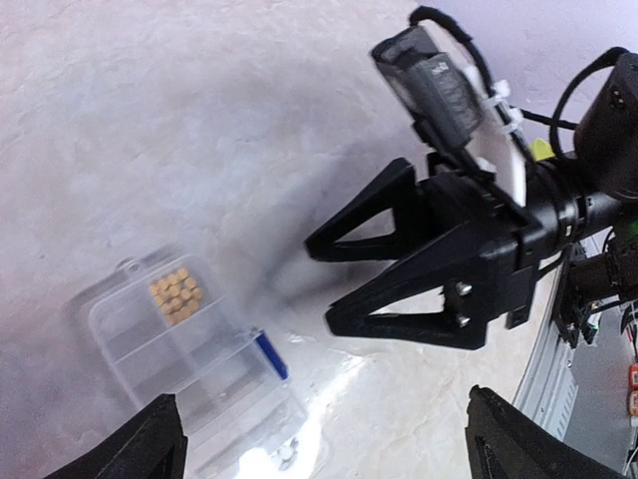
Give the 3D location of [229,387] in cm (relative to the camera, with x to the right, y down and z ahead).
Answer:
(-4.6, 7.5, 16.6)

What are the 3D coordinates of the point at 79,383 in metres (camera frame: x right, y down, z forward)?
(-0.113, 0.067, 0.129)

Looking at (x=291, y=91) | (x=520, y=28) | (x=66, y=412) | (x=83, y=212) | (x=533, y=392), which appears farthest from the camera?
(x=520, y=28)

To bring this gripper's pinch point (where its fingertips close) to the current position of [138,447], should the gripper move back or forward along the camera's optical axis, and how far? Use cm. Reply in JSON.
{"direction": "back", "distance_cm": 2.7}

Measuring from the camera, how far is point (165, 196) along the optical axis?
0.593ft

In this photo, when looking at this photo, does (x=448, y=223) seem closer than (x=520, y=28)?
Yes

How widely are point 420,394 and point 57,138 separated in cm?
28.2

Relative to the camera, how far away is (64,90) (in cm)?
16.4

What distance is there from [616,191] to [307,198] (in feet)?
0.62

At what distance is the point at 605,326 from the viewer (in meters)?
0.46

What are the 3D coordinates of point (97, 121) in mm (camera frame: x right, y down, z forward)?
(-131, -70, 171)

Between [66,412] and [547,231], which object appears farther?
[547,231]

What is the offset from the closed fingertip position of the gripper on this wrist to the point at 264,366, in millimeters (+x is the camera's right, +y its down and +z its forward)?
(-31, 17, 85)

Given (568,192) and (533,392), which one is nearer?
(568,192)

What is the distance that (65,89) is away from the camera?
0.539ft

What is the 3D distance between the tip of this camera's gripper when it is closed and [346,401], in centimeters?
11.2

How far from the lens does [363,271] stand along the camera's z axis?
0.23 meters

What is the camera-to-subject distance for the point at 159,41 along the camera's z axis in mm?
209

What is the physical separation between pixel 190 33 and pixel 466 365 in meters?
0.34

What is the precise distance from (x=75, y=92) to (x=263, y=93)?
0.13 meters

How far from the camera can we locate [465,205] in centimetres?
15.3

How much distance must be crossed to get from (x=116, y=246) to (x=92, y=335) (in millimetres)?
46

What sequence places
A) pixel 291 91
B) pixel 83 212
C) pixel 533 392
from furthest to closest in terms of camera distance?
1. pixel 533 392
2. pixel 291 91
3. pixel 83 212

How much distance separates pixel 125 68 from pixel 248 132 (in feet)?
0.32

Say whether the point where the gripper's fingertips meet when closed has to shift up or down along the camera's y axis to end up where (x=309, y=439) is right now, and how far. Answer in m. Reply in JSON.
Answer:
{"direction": "down", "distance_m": 0.061}

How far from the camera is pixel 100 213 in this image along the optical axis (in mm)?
159

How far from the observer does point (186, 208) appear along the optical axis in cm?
18.5
